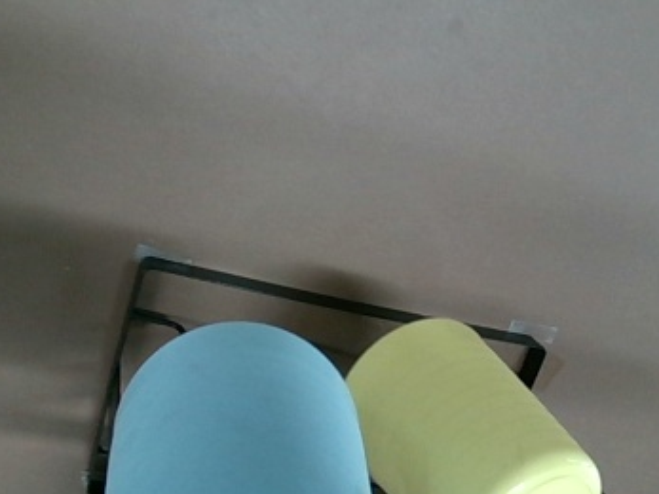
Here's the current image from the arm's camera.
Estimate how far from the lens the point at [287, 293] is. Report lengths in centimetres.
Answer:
That's 37.3 centimetres.
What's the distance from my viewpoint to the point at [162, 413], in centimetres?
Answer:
16.7 centimetres, roughly.
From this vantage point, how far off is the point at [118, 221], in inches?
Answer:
13.3 inches or so.
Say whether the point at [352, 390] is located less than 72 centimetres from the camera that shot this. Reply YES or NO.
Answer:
YES.
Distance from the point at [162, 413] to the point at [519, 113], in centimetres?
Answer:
Somewhere around 27.1 centimetres.
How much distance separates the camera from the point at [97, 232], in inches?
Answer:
I'd say 13.3 inches.
